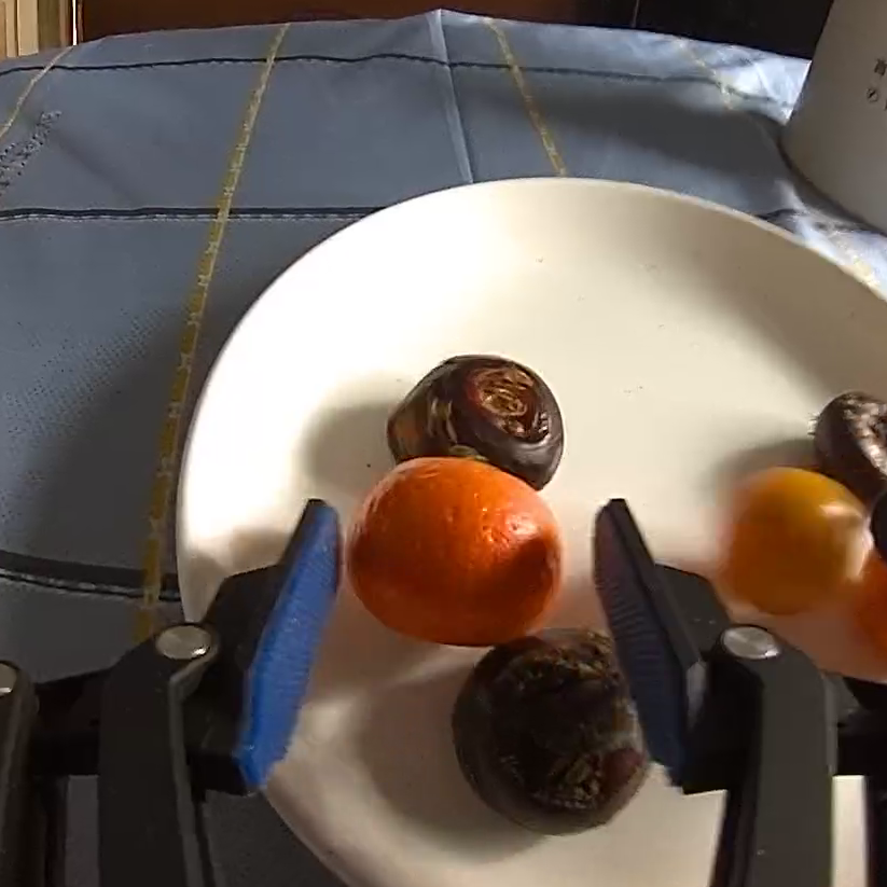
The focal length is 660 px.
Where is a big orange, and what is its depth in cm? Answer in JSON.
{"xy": [453, 546], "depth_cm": 10.8}
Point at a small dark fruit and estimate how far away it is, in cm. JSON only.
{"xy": [549, 736], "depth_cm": 10.6}
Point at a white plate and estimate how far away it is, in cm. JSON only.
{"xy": [692, 337], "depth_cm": 23.1}
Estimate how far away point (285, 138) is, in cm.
31.0
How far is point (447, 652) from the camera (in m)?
0.142
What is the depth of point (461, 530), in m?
0.110
